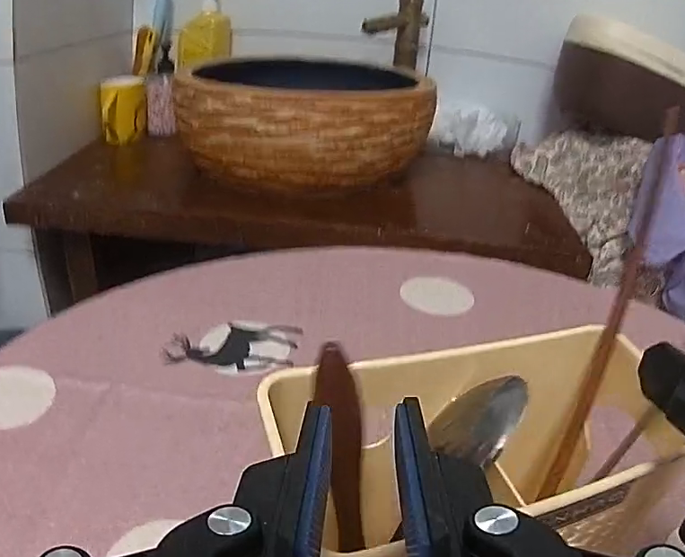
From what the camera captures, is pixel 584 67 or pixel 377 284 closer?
pixel 377 284

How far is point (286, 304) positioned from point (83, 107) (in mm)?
612

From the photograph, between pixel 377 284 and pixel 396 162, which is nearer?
pixel 377 284

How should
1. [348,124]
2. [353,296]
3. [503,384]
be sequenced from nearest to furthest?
[503,384] < [353,296] < [348,124]

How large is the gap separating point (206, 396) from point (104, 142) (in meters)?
0.681

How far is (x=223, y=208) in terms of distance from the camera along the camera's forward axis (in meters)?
0.662

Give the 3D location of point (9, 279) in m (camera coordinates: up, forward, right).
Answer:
(-0.003, 0.793, -0.551)

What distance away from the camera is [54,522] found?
0.867 ft

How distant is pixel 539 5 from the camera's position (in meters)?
0.901

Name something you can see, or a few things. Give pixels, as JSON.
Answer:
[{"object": "brown-handled spoon", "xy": [339, 437]}]

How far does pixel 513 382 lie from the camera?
0.182 metres

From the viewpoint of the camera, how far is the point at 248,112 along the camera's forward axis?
61.8cm

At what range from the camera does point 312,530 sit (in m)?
0.079

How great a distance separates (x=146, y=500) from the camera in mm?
290

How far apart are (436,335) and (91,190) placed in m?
0.514

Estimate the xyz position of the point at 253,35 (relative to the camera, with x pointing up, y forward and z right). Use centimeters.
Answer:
(45.9, 96.5, -17.1)

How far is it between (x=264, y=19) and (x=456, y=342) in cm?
77.4

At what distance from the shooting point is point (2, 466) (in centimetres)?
29.1
